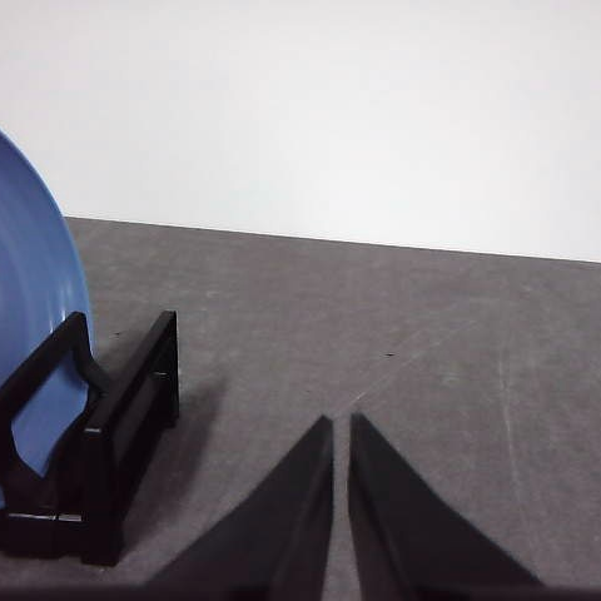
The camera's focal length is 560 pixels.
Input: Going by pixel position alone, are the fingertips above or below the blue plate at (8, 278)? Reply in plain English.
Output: In the photo, the fingertips are below the blue plate at (8, 278).
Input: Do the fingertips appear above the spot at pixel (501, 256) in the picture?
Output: No.
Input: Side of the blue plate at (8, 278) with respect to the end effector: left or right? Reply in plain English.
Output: To bring the tool in line with the blue plate at (8, 278), nudge it left.
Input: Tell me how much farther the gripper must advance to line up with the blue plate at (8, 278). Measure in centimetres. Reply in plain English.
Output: In the pointing direction, the distance still to close between the jaws and the blue plate at (8, 278) is 20.7 centimetres.
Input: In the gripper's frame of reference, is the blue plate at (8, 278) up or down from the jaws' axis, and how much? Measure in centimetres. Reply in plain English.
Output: In the tool frame, the vertical correction needed to align with the blue plate at (8, 278) is 3.6 centimetres down.
